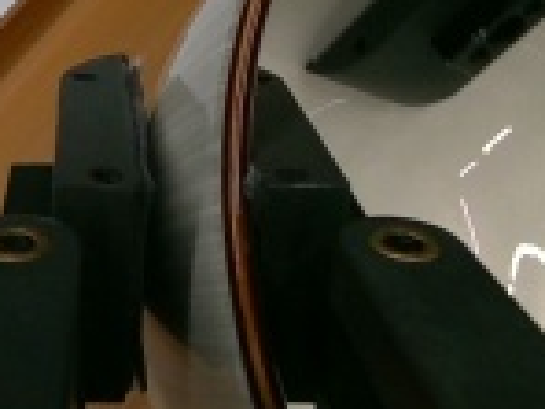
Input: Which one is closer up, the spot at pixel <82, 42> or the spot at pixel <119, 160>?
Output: spot at pixel <119, 160>
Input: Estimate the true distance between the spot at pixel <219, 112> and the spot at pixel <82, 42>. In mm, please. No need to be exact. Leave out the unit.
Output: 154
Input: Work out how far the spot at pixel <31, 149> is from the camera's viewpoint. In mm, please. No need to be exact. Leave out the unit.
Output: 209
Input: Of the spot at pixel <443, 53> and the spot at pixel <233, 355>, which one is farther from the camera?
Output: spot at pixel <443, 53>
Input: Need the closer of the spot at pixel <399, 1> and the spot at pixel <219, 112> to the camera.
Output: spot at pixel <219, 112>
